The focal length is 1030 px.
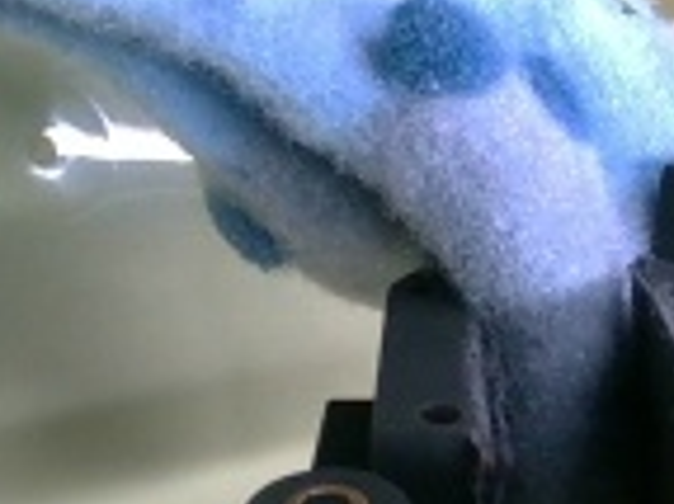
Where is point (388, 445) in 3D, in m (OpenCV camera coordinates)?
(0.004, 0.013, 0.067)

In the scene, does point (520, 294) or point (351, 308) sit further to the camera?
point (351, 308)

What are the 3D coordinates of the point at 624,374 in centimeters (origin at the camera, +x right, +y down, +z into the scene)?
(2.6, 1.1, 8.8)

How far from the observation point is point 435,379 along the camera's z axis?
7.4 centimetres

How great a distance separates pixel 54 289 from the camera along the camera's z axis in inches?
6.68

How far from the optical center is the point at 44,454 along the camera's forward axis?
0.529 ft

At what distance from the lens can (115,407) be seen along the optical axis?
17.2 cm

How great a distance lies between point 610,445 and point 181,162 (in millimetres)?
124

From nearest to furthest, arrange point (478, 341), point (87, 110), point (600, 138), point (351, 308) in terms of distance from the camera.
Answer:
point (478, 341) < point (600, 138) < point (87, 110) < point (351, 308)

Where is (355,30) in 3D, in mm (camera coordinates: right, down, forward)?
(2, -20, 92)

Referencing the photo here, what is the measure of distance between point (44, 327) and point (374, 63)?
0.312ft

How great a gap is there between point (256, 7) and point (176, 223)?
0.332 ft

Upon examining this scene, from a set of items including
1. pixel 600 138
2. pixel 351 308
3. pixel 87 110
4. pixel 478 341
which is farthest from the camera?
pixel 351 308

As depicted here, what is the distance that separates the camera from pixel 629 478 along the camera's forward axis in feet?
0.281

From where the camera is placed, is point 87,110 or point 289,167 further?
point 87,110

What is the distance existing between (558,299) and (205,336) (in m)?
0.110

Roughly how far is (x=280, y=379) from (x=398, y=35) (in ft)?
0.383

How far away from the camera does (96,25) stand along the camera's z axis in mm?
96

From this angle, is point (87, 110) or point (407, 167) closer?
point (407, 167)

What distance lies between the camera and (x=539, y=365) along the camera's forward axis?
86 millimetres

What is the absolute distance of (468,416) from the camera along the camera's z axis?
68mm

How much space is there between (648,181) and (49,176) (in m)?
0.100

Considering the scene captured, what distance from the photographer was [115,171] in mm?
183
